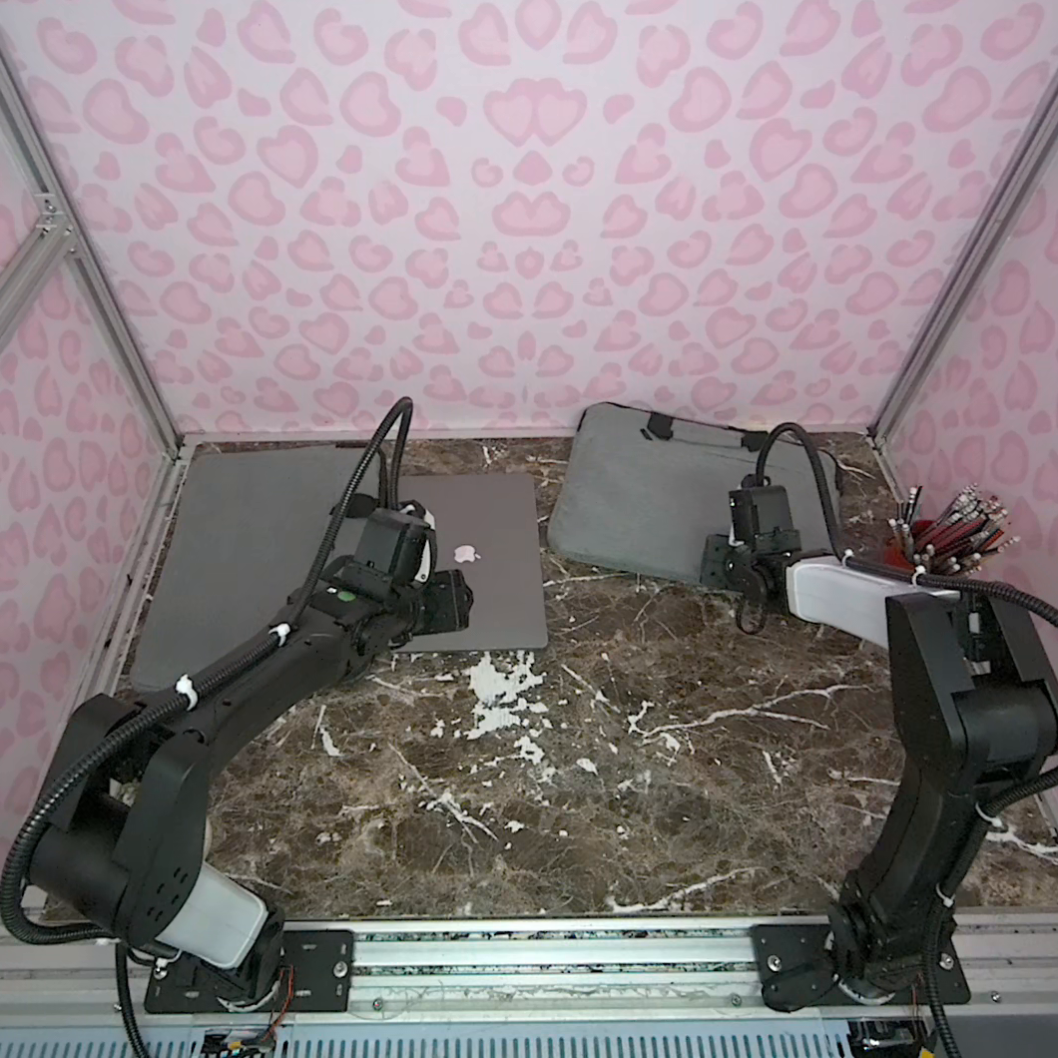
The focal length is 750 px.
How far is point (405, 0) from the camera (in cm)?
80.9
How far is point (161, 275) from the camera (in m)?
1.045
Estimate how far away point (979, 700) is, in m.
0.518
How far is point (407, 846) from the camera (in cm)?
83.2
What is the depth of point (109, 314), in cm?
105.8
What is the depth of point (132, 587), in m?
1.098
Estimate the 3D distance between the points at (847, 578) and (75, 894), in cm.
62.9
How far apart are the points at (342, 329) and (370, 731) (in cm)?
58.1
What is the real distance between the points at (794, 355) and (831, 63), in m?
0.421
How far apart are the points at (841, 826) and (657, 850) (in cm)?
21.2
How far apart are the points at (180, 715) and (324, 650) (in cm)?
13.3
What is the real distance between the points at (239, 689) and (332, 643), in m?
0.096
